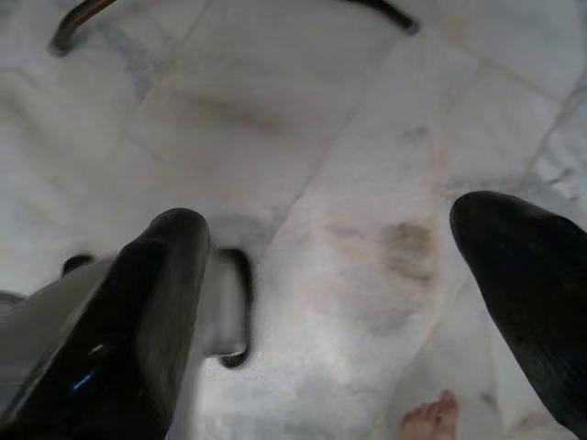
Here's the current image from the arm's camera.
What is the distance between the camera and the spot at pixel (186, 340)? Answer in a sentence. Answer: The spot at pixel (186, 340) sits about 0.081 m away.
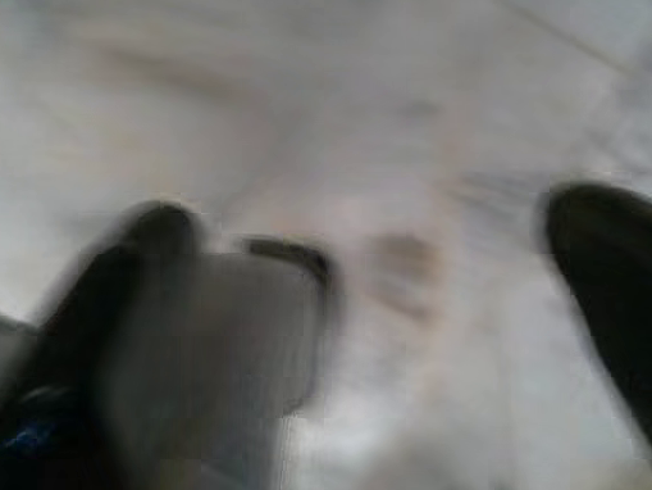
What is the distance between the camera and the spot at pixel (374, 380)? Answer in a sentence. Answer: The spot at pixel (374, 380) sits about 0.601 m away.
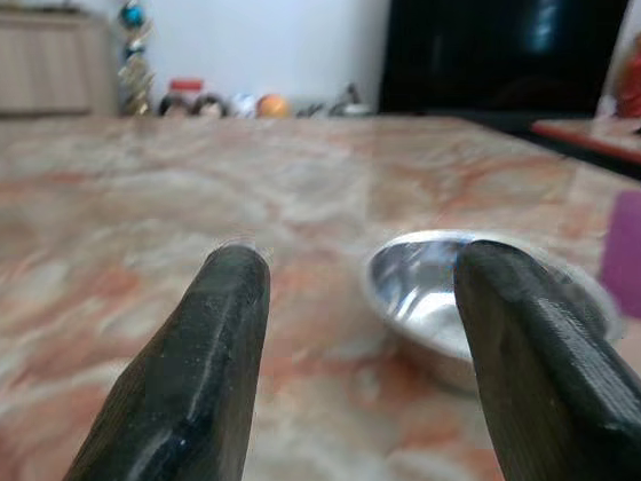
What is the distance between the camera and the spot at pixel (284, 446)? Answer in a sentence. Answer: The spot at pixel (284, 446) sits about 0.205 m away.
